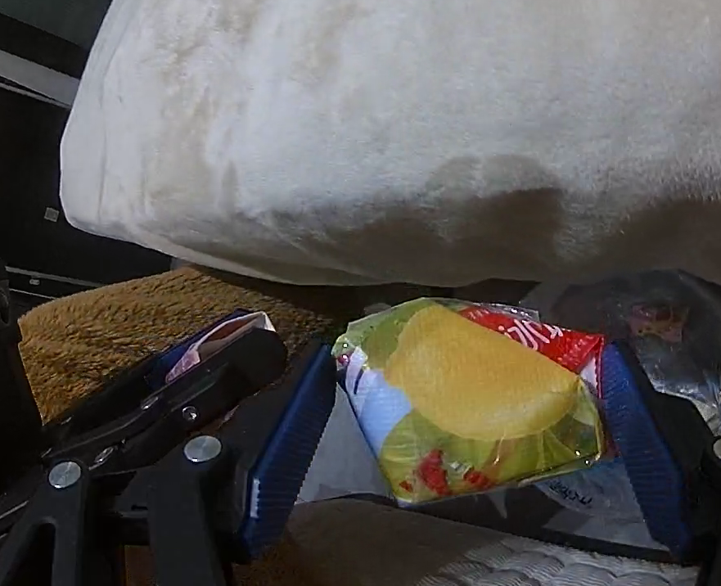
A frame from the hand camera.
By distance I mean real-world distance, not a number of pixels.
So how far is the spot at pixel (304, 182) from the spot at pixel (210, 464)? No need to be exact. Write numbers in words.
One hundred fifty-five millimetres.
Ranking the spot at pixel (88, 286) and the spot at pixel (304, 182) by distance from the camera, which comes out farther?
The spot at pixel (88, 286).
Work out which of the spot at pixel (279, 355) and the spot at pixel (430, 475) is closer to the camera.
The spot at pixel (430, 475).
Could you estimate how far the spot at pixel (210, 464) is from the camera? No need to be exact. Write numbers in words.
Seventy-eight millimetres.
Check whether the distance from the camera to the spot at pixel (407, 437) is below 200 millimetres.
Yes.
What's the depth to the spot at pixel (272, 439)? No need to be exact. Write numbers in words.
Eighty-seven millimetres.
